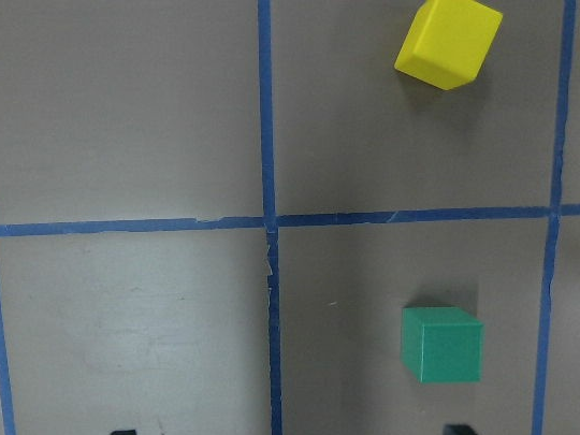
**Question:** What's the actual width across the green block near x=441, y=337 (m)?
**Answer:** 0.065 meters

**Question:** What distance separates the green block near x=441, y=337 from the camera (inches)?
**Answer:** 15.5 inches

